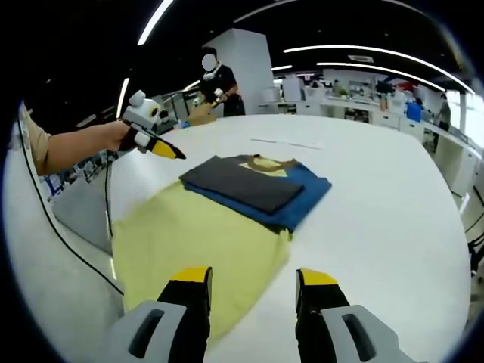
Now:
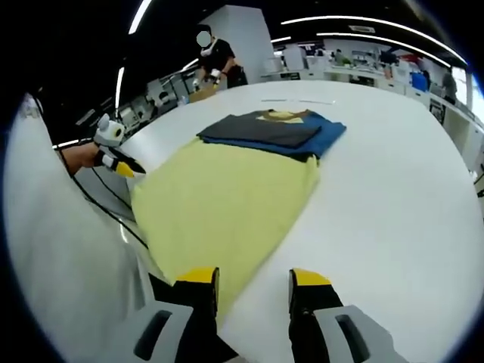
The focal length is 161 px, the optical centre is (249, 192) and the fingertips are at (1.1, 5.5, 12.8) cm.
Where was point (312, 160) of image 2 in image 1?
[285, 234]
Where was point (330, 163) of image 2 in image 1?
[306, 234]
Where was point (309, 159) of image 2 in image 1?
[282, 233]
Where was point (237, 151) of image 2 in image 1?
[214, 207]
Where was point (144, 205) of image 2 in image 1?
[122, 249]
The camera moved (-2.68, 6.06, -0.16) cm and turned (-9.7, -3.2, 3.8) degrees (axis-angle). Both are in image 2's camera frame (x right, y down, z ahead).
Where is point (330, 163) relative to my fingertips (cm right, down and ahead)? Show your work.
Match in image 1: (306, 234)
Lens distortion: too large to triangulate
Estimated depth ≈ 20.4 cm
Right of the camera ≈ 11.5 cm
Down from the camera ≈ -4.1 cm
Offset = (right, down, depth) − fingertips = (11.5, -4.1, 20.4) − (1.1, 5.5, 12.8) = (10.4, -9.6, 7.6) cm
Between the fingers? no
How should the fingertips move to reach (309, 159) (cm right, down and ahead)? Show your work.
Match in image 1: (282, 233)
Lens distortion: small
Corrected for the turn = (282, 233) rotated by (9.7, 3.2, -3.8) degrees = (292, 203)
Parallax in y = 203 − 159 = 44 px
Pixels from centre = 203 − 192 = 11 px
Depth = (focal length × move down − pixels from centre × move ahead) / parallax = (161 × 6.06 − 11 × (-0.16)) / 44 = (975.66 − (-1.76)) / 44 = 977.42 / 44 = 22.2 cm
Right of the camera ≈ 8.9 cm
Down from the camera ≈ -4.9 cm
Offset = (right, down, depth) − fingertips = (8.9, -4.9, 22.2) − (1.1, 5.5, 12.8) = (7.8, -10.4, 9.4) cm
Between the fingers? no
